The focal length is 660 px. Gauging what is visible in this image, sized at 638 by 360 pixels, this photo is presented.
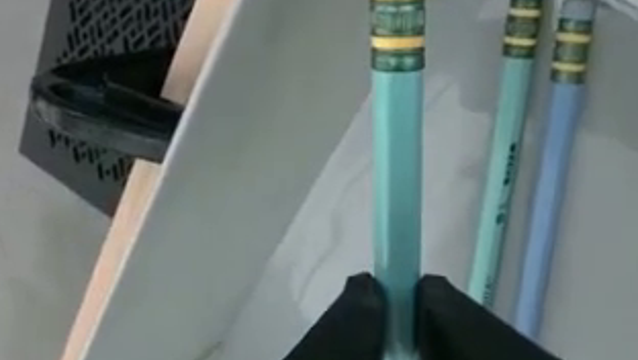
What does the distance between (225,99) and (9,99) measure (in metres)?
1.496

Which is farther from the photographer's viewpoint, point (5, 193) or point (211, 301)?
point (5, 193)

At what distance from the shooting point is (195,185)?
0.441 ft

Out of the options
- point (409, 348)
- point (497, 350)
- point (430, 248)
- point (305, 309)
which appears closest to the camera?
point (497, 350)

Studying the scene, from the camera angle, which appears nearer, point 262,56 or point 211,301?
point 262,56

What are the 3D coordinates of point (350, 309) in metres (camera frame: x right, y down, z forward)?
(0.004, 0.018, 0.092)

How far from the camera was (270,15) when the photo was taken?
114mm

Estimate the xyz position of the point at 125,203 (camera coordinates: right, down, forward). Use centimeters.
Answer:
(-6.8, 0.8, 23.5)

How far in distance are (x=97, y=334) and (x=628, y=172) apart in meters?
0.130

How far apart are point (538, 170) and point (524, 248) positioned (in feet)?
0.074

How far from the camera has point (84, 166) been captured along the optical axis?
24.90 inches

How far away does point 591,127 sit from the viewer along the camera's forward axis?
163 mm

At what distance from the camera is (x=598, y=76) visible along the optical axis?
0.523 ft

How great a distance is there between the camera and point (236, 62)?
0.115 m

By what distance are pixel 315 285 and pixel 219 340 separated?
0.143ft

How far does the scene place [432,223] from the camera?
0.614 feet

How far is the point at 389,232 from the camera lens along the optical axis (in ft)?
0.329
